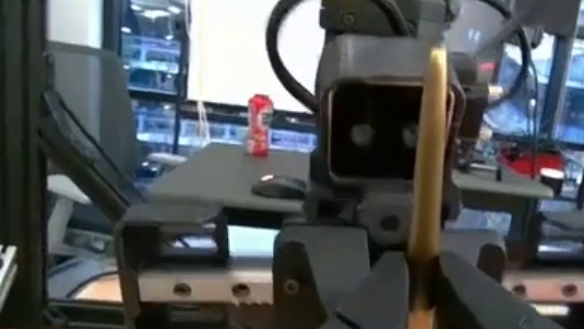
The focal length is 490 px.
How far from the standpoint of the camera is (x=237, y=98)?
10.422ft

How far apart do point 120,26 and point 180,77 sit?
486 millimetres

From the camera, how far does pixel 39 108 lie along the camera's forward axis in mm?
492

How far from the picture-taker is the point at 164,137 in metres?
3.360

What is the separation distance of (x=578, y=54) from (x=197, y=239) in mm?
3870

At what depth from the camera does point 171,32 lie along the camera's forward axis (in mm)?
3276

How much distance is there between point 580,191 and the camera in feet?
6.505

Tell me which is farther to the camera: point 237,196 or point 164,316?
point 237,196

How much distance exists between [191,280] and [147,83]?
10.913ft

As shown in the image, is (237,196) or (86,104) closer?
(237,196)

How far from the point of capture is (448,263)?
0.092m

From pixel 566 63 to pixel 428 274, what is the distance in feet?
12.635

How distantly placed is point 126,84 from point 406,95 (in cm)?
228.6

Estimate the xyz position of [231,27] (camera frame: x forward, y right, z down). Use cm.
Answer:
(313.4, -35.0, -83.3)

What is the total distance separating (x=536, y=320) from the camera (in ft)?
0.215

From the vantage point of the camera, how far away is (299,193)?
0.978 metres

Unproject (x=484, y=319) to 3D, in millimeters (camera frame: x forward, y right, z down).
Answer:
(68, 28, 23)

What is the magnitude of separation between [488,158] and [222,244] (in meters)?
0.959

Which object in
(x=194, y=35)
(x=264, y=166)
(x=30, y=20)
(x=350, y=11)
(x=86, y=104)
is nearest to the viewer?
(x=350, y=11)

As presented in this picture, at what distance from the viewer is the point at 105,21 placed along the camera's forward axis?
3.274m

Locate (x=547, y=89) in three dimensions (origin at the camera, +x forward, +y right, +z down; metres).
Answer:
(3.371, 1.881, -0.563)

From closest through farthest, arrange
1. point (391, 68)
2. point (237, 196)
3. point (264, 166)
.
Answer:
1. point (391, 68)
2. point (237, 196)
3. point (264, 166)

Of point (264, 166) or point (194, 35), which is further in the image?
point (194, 35)
